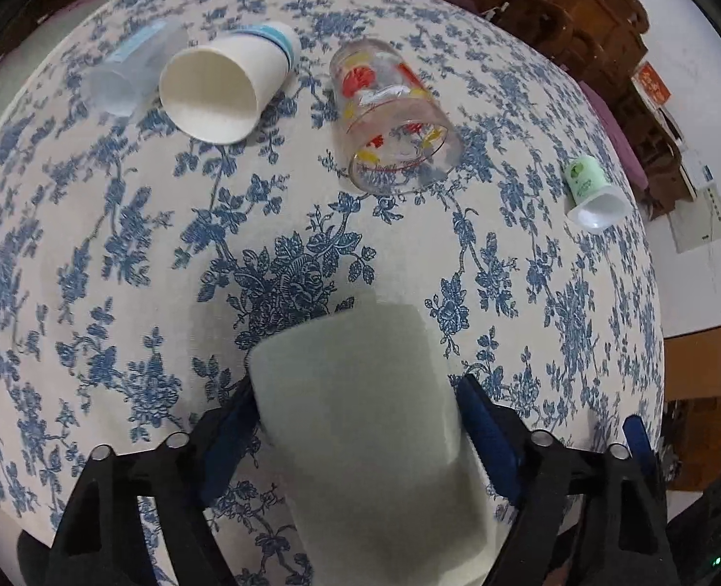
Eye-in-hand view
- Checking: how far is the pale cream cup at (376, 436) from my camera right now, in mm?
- 82 mm
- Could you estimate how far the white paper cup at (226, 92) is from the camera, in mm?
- 127 mm
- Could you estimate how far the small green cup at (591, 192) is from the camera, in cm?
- 20.8 cm
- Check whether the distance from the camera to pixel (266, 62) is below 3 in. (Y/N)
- N
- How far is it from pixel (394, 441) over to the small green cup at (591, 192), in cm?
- 28.3 cm
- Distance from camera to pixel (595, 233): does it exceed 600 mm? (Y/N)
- N
